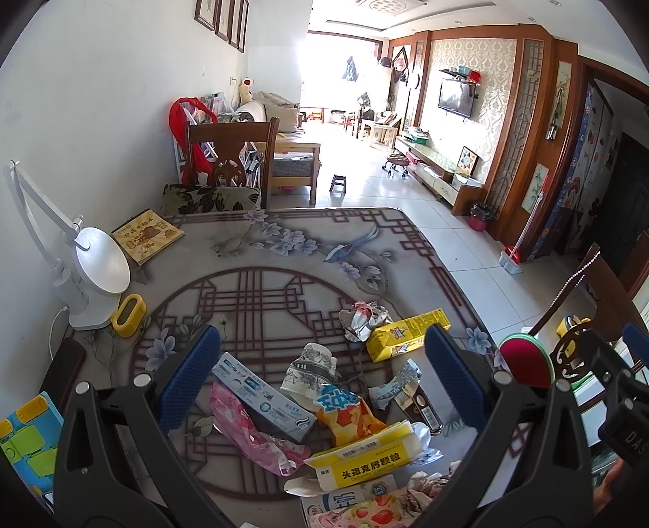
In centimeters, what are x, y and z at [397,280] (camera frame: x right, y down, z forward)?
(16.1, 5.6, 52.1)

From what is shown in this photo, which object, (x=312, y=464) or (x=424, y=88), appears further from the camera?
(x=424, y=88)

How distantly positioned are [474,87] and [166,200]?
11.037ft

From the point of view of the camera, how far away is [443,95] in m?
2.698

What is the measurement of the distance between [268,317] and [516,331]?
5.791ft

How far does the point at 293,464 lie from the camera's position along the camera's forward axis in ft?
0.700

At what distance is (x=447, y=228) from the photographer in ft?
7.404

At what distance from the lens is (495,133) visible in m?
2.041

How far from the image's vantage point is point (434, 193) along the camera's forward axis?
2909 mm

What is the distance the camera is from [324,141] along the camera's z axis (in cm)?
424.9

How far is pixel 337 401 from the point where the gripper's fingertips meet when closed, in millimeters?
183

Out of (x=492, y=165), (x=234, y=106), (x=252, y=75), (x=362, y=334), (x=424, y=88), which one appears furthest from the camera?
(x=424, y=88)

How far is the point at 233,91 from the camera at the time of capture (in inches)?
83.81

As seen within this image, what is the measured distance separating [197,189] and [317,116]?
5.027 m

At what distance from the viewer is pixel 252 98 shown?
2.948 meters

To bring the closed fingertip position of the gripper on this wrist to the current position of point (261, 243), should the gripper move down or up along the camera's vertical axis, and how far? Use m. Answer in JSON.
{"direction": "up", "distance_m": 0.062}

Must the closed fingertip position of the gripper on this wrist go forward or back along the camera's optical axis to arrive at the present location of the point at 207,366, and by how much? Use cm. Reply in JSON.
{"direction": "back", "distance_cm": 4.0}

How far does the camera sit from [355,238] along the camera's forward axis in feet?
2.066

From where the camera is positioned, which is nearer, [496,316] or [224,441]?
[224,441]

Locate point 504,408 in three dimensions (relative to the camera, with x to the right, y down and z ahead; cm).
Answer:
(5.2, 4.4, 4.7)

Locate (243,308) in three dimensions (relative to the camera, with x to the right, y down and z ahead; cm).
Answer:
(-14.4, 9.7, 43.1)

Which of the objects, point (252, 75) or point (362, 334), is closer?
point (362, 334)

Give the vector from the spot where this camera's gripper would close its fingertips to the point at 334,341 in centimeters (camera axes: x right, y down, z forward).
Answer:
(2.0, 10.8, 26.6)

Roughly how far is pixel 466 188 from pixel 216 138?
249.0cm

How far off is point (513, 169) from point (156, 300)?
283.7 cm

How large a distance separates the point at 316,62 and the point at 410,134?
2592 mm

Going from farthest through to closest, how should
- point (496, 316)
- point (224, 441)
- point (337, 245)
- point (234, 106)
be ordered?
point (234, 106)
point (496, 316)
point (337, 245)
point (224, 441)
